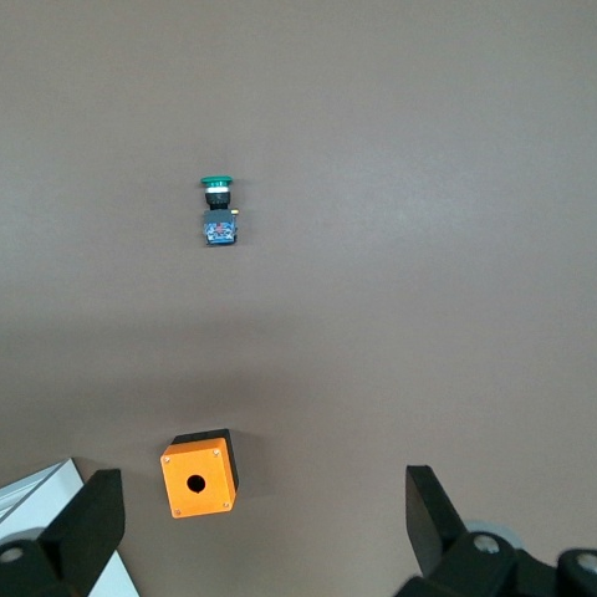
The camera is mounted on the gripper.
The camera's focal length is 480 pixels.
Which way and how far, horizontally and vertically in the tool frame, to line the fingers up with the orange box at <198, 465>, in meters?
0.100 to the left and 0.178 down

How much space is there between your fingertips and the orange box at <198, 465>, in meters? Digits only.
0.431

